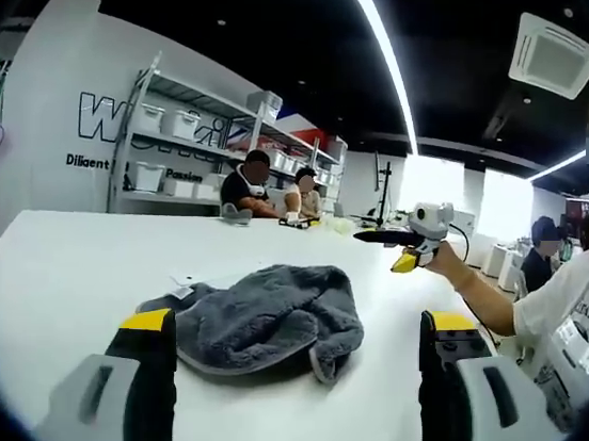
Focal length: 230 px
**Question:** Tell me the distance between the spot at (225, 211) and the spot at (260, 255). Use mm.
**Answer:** 507 mm

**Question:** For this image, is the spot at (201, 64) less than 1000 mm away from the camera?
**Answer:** no

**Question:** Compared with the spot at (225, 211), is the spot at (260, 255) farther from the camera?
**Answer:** no

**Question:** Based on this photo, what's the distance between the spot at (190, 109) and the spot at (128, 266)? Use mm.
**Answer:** 2623 mm

